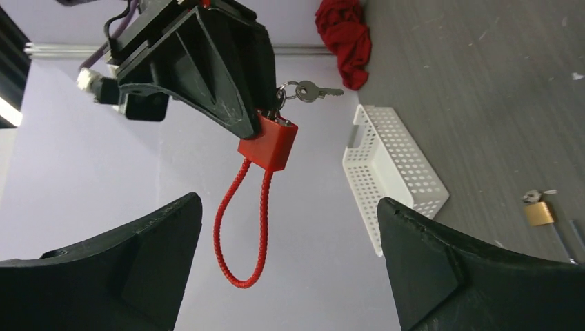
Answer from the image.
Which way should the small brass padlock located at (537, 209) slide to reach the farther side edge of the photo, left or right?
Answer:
Left
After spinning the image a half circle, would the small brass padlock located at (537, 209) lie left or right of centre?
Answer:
Left
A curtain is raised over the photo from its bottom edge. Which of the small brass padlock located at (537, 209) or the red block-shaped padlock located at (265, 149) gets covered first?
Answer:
The small brass padlock
